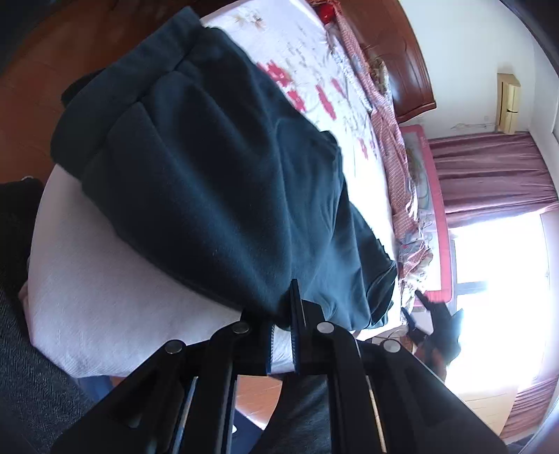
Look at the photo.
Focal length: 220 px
Query: Can you tell how far pixel (400, 228) is from the camera? No need to be exact.
Result: The depth of pixel (400, 228) is 927 mm.
Query: For this photo, is pixel (363, 320) or pixel (134, 147) closer to the camera?
Result: Of the two, pixel (363, 320) and pixel (134, 147), the one nearest the camera is pixel (134, 147).
Query: Determine the distance from pixel (400, 228) to pixel (325, 414). No need to be exact.
Result: Taking depth into account, pixel (400, 228) and pixel (325, 414) are 906 mm apart.
Query: Find out if pixel (303, 337) is farther than 100 mm from the camera
True or false?
Result: False
Query: Depth reading at pixel (170, 348)? No need to be exact.
Result: The distance between the lens and pixel (170, 348) is 61 mm.
Query: Could you estimate how far pixel (123, 228) is from the camera? No need to be exact.
Result: As far as I can tell, pixel (123, 228) is 98 mm from the camera.
